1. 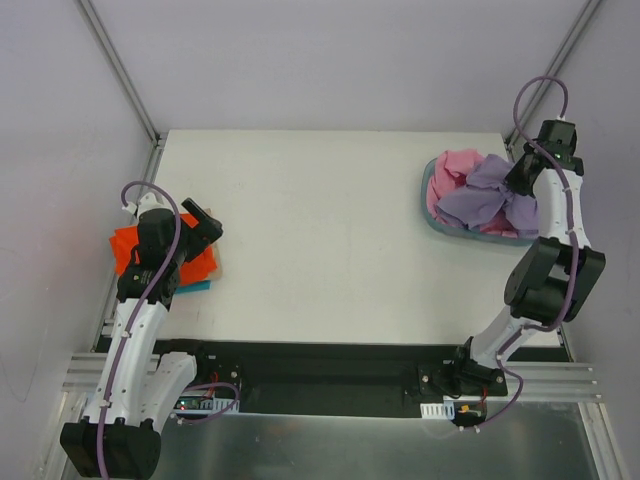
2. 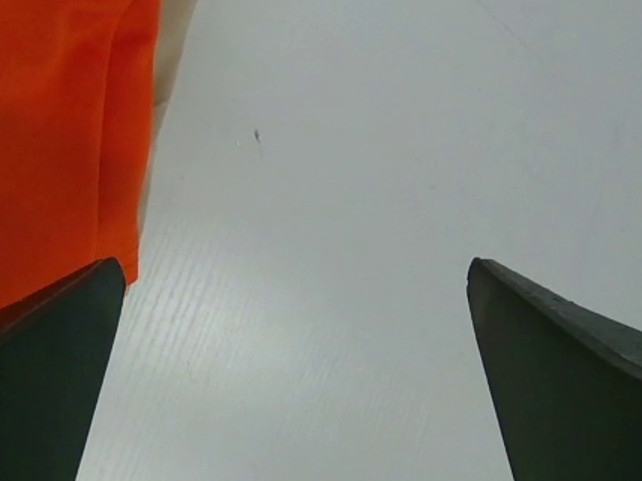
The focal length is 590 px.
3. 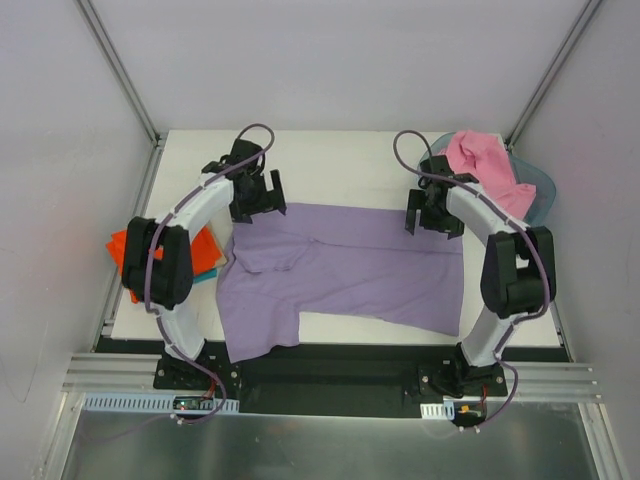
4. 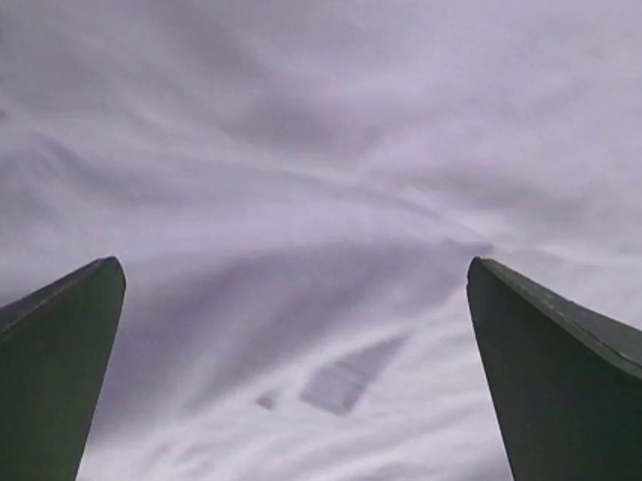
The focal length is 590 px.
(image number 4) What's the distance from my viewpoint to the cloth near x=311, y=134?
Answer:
20.3 cm.
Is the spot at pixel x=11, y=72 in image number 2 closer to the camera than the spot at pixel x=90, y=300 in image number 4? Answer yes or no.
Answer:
No.
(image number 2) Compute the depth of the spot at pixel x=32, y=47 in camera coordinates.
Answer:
21.7 cm.
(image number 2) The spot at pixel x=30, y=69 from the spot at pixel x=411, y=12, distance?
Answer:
24.9 cm.
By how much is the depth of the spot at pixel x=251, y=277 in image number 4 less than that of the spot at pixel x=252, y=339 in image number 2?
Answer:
11.0 cm.
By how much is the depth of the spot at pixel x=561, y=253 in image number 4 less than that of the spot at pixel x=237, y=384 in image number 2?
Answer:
6.9 cm.
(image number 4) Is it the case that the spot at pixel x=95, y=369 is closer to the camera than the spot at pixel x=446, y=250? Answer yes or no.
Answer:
Yes.
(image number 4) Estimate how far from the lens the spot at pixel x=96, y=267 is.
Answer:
13.4 cm.
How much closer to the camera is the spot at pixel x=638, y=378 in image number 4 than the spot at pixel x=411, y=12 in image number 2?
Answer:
29.9 cm.
